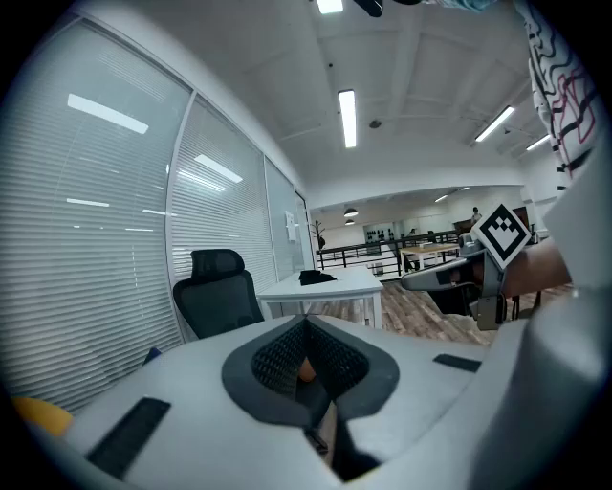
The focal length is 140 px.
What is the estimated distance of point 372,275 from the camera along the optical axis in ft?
4.201

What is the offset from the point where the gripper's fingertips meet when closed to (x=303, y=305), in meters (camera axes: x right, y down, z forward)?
(-0.017, 0.883, 1.978)

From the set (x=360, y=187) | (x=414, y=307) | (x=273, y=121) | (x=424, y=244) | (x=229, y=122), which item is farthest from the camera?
(x=360, y=187)

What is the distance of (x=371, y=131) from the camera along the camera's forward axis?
99.82 inches

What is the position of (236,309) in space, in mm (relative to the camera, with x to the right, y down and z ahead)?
(-400, 389, 770)

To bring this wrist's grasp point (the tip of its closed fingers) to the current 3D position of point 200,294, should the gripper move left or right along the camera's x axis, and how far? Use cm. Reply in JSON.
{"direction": "left", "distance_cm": 53.0}

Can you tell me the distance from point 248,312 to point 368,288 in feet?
2.682

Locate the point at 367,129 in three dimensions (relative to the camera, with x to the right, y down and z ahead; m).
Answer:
(1.337, -2.413, 2.441)

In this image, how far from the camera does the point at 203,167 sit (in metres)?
0.815

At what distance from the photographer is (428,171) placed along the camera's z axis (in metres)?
2.863

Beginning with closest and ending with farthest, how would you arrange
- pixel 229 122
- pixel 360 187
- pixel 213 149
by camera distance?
1. pixel 213 149
2. pixel 229 122
3. pixel 360 187

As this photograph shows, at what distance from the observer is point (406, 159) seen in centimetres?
296.2

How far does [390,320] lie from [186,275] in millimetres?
2195

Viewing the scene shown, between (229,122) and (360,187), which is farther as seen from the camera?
(360,187)

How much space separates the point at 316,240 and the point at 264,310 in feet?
9.447

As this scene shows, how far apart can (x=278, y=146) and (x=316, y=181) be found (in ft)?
5.328

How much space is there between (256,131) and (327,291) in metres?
2.052

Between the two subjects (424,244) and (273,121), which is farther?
(424,244)

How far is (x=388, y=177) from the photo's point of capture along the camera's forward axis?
323.3cm

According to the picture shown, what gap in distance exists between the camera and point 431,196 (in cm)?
361.7

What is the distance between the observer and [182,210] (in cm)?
66.3

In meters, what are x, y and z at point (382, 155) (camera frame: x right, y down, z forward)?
(2.001, -2.280, 3.125)

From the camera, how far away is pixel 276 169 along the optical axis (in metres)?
2.115

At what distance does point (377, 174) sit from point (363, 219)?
4.778 ft

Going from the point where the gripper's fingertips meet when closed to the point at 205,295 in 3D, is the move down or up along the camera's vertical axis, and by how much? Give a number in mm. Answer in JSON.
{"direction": "down", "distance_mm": 211}

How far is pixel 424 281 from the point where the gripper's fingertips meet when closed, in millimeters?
167
